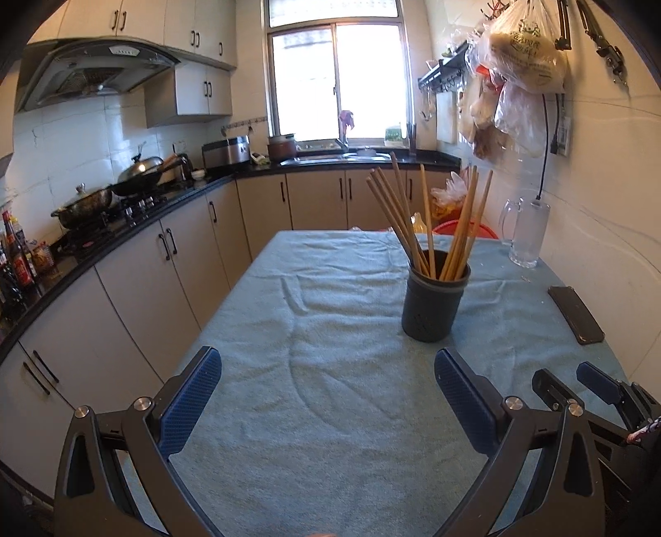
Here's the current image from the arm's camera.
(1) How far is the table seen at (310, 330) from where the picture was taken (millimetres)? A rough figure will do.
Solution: 351 mm.
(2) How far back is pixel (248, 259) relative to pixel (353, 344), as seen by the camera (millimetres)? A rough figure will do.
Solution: 1481 mm.
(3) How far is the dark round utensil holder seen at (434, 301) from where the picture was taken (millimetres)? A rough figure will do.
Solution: 281 mm.
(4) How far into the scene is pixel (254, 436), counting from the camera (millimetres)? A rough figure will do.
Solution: 214 mm.
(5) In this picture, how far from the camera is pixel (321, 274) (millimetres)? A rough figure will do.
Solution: 478 mm.
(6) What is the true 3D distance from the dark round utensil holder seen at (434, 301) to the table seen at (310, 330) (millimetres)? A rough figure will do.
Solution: 172 mm.
